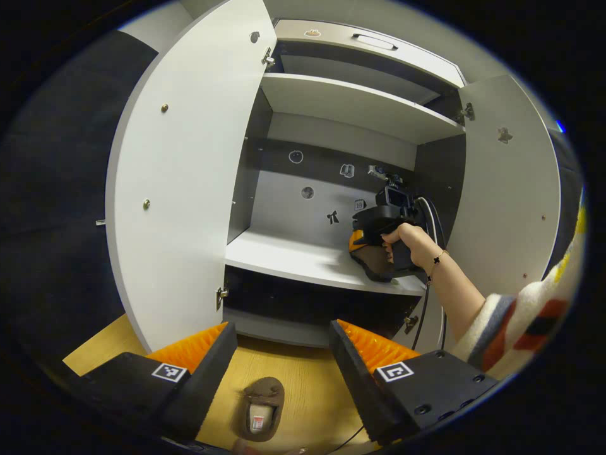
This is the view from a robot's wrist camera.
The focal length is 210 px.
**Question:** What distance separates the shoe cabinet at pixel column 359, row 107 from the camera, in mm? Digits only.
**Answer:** 418

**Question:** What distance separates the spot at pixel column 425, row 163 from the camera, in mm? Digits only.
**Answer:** 513

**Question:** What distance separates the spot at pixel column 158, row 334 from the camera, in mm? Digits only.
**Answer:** 160

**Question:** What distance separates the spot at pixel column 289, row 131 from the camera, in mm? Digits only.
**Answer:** 572

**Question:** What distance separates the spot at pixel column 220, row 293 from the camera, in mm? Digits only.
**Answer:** 381

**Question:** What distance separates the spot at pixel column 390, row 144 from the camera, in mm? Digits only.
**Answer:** 569

